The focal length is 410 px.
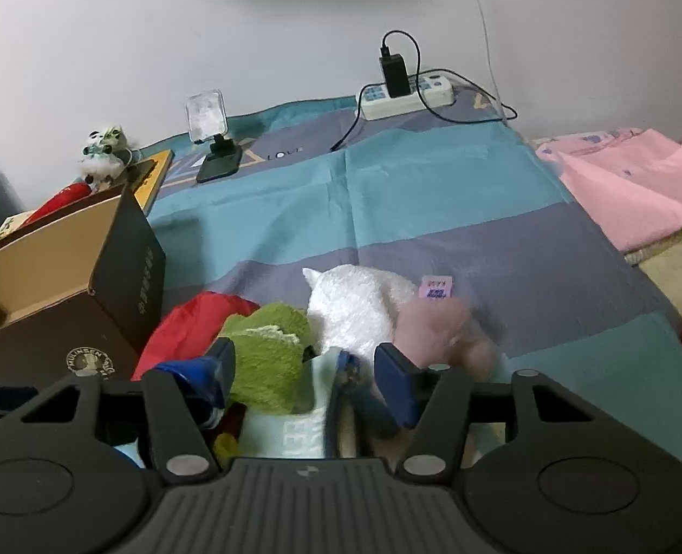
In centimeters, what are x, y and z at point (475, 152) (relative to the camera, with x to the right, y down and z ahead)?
(17.2, -15.3, 47.3)

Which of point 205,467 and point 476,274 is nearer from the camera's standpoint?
point 205,467

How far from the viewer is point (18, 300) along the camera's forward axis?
0.420 m

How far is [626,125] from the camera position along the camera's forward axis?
71.4 cm

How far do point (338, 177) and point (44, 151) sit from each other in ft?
2.219

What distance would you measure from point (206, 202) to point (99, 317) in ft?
0.994

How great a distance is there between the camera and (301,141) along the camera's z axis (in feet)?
2.030

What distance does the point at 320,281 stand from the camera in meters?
0.261

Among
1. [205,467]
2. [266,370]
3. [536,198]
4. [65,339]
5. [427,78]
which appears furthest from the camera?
[427,78]

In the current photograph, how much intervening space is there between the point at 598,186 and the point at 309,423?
0.500 meters

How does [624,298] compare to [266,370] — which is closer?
[266,370]

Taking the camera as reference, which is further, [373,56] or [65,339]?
[373,56]

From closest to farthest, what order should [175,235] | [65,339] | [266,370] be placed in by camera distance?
[266,370], [65,339], [175,235]

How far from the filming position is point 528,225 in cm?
36.2

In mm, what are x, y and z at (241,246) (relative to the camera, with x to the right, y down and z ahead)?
(-109, -33, 436)

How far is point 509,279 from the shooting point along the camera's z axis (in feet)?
1.051

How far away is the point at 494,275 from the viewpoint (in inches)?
12.86

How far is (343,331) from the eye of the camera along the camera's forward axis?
222 millimetres

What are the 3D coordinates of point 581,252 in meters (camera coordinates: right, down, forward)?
(0.219, -0.019, 0.320)

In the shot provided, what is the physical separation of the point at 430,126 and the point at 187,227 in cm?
36.9

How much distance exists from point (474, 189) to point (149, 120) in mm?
601

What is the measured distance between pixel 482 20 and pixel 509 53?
0.084 metres

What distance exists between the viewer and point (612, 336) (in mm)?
252
